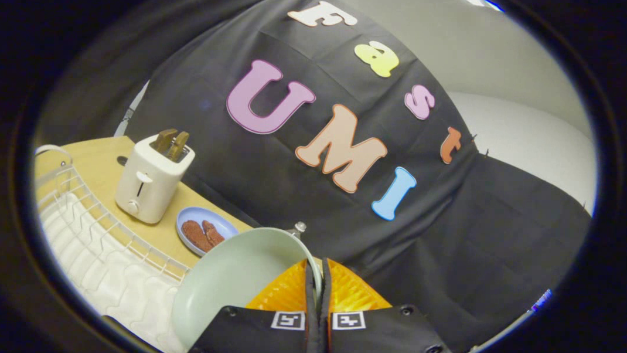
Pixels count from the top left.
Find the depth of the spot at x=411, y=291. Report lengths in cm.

82.6 cm.

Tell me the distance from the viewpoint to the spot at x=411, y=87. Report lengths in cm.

91.1 cm.

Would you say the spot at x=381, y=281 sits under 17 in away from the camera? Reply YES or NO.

NO.

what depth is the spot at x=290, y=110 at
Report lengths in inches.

29.2 in.

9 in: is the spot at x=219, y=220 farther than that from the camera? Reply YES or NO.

YES.

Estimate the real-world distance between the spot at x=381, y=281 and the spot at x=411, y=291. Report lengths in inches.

8.8 in.

